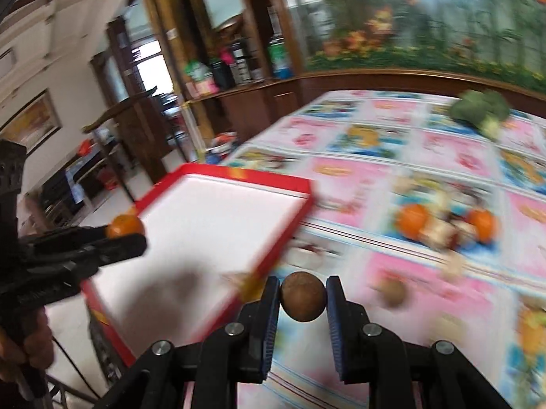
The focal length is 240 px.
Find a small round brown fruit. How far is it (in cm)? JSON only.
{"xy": [304, 298], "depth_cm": 10.8}
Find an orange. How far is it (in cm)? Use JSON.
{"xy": [125, 224], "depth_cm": 15.9}
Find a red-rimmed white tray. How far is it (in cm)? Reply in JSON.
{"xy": [213, 222], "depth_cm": 28.3}
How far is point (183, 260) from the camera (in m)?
0.244
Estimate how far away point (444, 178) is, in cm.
26.7
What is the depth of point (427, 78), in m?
0.926
